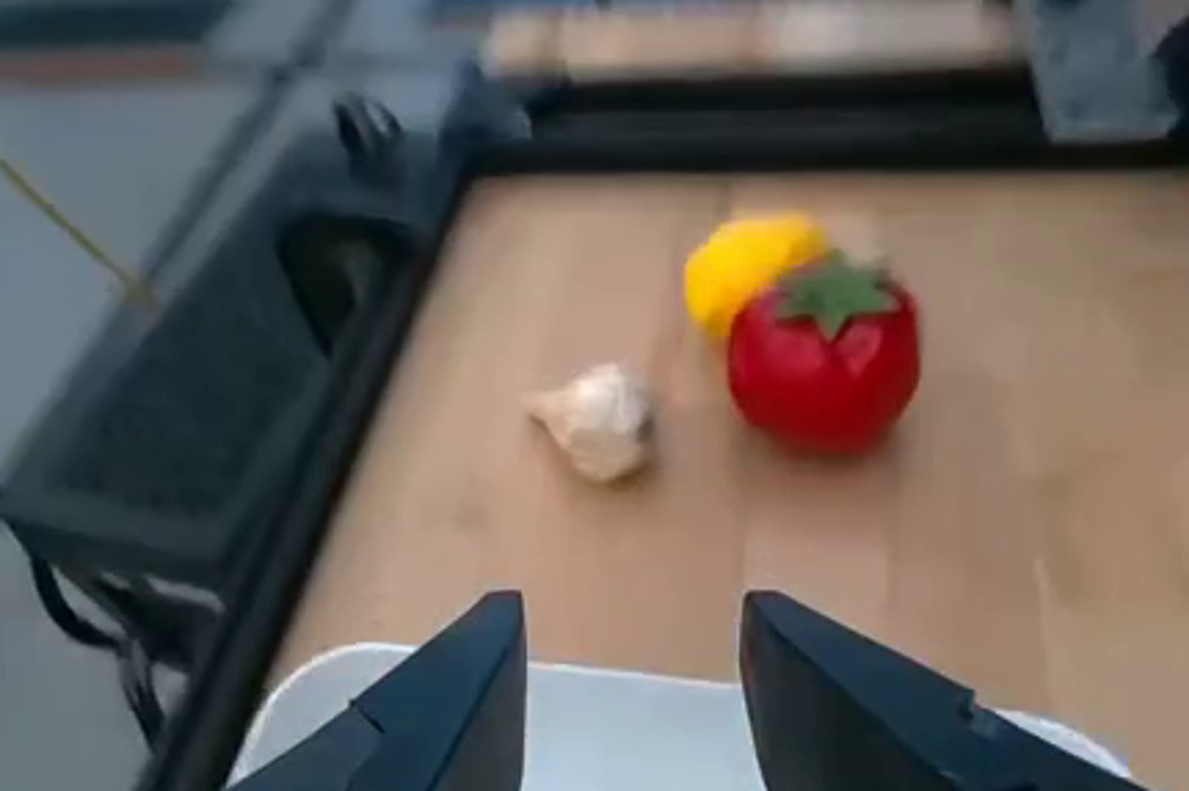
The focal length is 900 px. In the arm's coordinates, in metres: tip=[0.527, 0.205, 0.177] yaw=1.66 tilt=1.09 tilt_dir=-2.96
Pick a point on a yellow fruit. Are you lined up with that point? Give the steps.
Yellow fruit: pixel (751, 260)
Where the gripper would land, going straight down: below the picture
Error right in the picture ≈ 0.043 m
Error up in the picture ≈ 0.223 m
Picture right, in the arm's axes = (cos(yaw), sin(yaw)) = (cos(1.66), sin(1.66)) = (-0.089, 0.996)
Picture up, in the arm's axes = (-sin(yaw), cos(yaw)) = (-0.996, -0.089)
Move = error right * picture right + error up * picture up = 0.043 * (-0.089, 0.996) + 0.223 * (-0.996, -0.089) = (-0.226, 0.023) m
Goal = tip + move = (0.527, 0.205) + (-0.226, 0.023) = (0.301, 0.228) m
Distance to move = sqrt((-0.226)^2 + 0.023^2) = 0.227 m
Lined up (within 0.02 m)? 0.227 >= 0.02, so no
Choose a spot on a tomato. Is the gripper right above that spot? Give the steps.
Tomato: pixel (823, 354)
Where the gripper would land, going straight down: below the picture
Error right in the picture ≈ 0.060 m
Error up in the picture ≈ 0.172 m
Picture right, in the arm's axes = (cos(yaw), sin(yaw)) = (cos(1.66), sin(1.66)) = (-0.089, 0.996)
Picture up, in the arm's axes = (-sin(yaw), cos(yaw)) = (-0.996, -0.089)
Move = error right * picture right + error up * picture up = 0.060 * (-0.089, 0.996) + 0.172 * (-0.996, -0.089) = (-0.177, 0.044) m
Goal = tip + move = (0.527, 0.205) + (-0.177, 0.044) = (0.350, 0.249) m
Distance to move = sqrt((-0.177)^2 + 0.044^2) = 0.182 m
Lined up (within 0.02 m)? 0.182 >= 0.02, so no
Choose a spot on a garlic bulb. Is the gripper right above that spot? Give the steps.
Garlic bulb: pixel (597, 420)
Where the gripper would land, going straight down: below the picture
Error right in the picture ≈ -0.020 m
Error up in the picture ≈ 0.180 m
Picture right, in the arm's axes = (cos(yaw), sin(yaw)) = (cos(1.66), sin(1.66)) = (-0.089, 0.996)
Picture up, in the arm's axes = (-sin(yaw), cos(yaw)) = (-0.996, -0.089)
Move = error right * picture right + error up * picture up = -0.020 * (-0.089, 0.996) + 0.180 * (-0.996, -0.089) = (-0.177, -0.036) m
Goal = tip + move = (0.527, 0.205) + (-0.177, -0.036) = (0.350, 0.169) m
Distance to move = sqrt((-0.177)^2 + (-0.036)^2) = 0.181 m
Lined up (within 0.02 m)? 0.181 >= 0.02, so no
